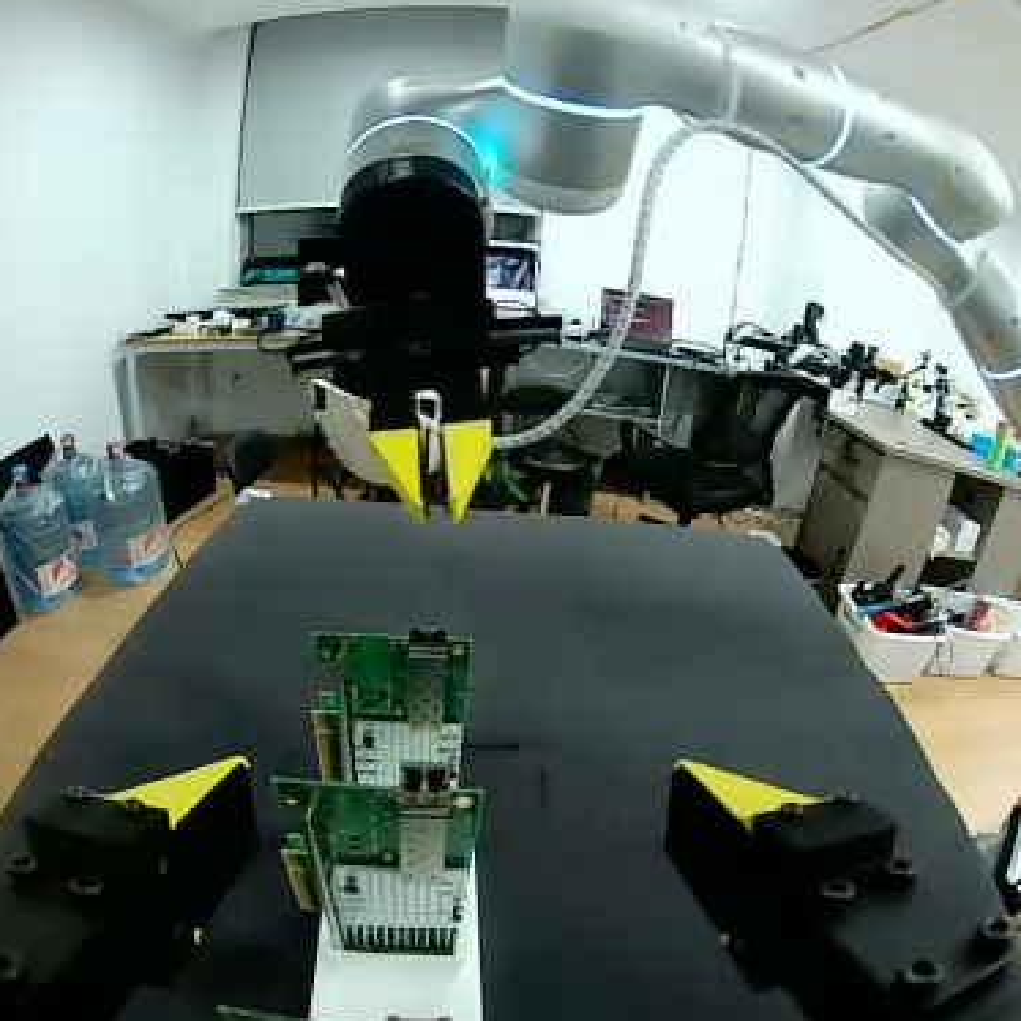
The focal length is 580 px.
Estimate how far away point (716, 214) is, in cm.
234.7
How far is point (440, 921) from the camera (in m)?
0.202
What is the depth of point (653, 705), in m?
0.410
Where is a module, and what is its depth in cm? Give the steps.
Location: (397, 708)
Edge pixels: (318, 707), (465, 707)
Size in pixels = 465 - 318 = 147 px
Actual size ≈ 6.5 cm
Distance from the camera = focal length · actual size / size in pixels = 580 · 6.5 / 147 = 25.6 cm
